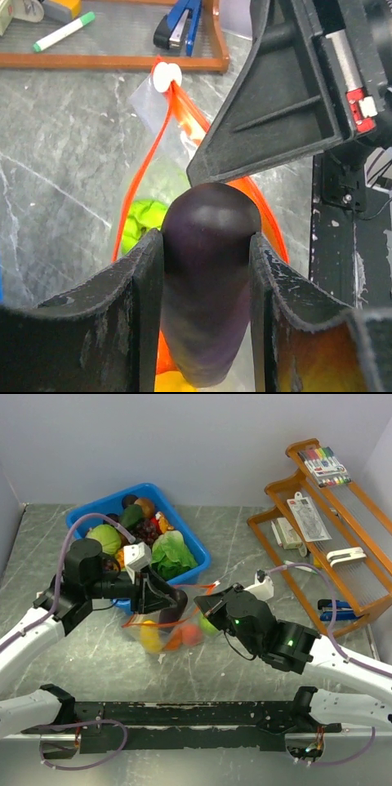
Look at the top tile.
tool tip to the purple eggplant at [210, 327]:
41mm.
